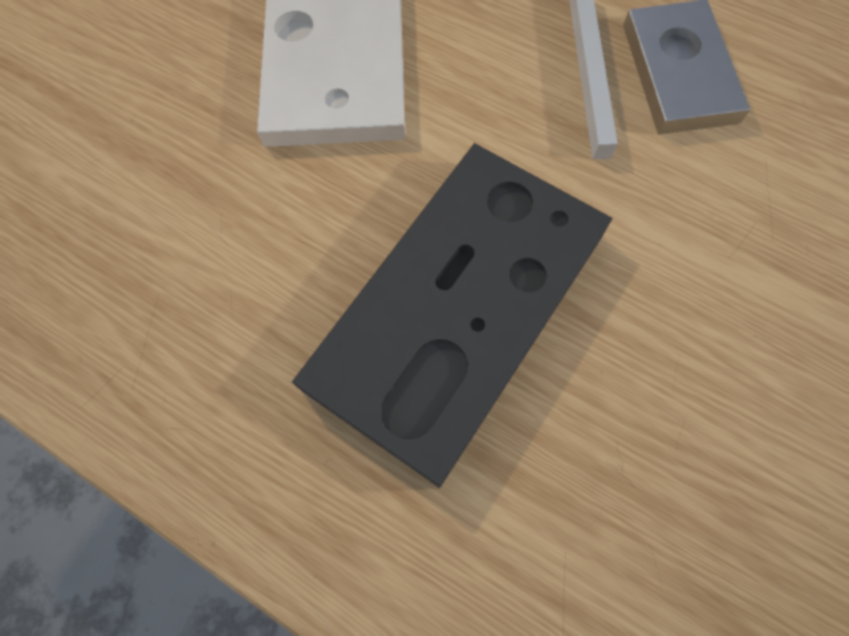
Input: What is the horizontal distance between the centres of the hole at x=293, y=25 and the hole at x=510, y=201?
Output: 16.9cm
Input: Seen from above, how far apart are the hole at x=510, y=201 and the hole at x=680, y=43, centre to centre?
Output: 14.4cm
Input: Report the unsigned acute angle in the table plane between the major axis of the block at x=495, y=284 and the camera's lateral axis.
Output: 56°
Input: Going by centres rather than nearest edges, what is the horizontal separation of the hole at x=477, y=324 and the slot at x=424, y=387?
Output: 3.8cm
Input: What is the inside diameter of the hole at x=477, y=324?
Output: 0.7cm
